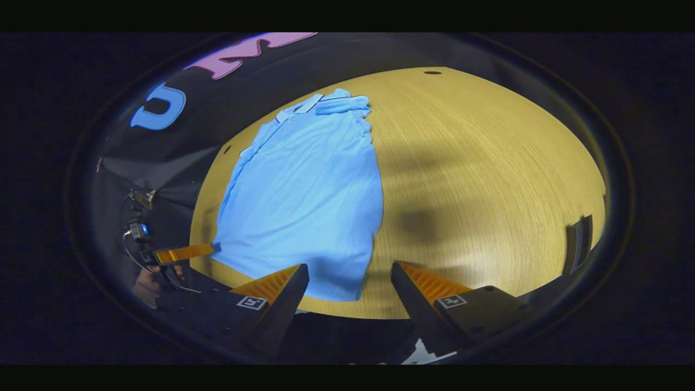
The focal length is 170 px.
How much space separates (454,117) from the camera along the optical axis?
19.2 cm

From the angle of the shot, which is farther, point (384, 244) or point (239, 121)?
point (239, 121)

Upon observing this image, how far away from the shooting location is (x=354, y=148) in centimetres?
23.3

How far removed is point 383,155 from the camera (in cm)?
21.7

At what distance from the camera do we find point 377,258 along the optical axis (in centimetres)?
17.3

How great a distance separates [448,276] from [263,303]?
17.0cm

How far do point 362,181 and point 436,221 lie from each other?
0.353 ft

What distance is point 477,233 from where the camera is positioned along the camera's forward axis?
136mm

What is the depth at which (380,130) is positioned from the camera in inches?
9.41

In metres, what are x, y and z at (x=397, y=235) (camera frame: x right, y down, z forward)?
(0.055, 0.033, 0.173)

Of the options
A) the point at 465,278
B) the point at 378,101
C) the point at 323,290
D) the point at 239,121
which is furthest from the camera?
the point at 239,121

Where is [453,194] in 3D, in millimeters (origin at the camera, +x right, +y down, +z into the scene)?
(124, -19, 162)

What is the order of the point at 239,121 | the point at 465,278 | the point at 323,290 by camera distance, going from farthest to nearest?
the point at 239,121
the point at 323,290
the point at 465,278

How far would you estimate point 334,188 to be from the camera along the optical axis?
0.722 feet

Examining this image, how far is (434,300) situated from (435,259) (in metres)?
0.085

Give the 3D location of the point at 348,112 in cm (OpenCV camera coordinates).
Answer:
(0.1, -22.4, 28.0)

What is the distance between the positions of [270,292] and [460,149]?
0.281 metres

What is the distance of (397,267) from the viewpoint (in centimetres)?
14.0

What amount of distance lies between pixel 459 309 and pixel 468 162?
0.201 meters

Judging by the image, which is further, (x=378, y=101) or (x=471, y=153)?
(x=378, y=101)

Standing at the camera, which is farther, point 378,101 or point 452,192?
point 378,101

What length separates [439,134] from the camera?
0.194 meters

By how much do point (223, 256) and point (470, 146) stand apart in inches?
19.69
